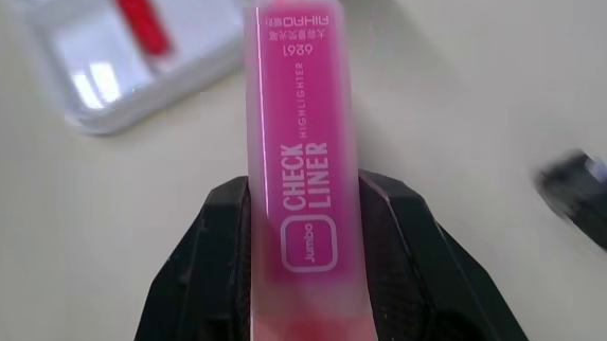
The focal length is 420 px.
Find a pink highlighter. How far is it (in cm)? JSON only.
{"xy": [314, 325], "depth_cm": 8.6}
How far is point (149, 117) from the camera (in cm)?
17.5
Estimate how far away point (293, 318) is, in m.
0.09
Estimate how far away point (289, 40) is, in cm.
9.8
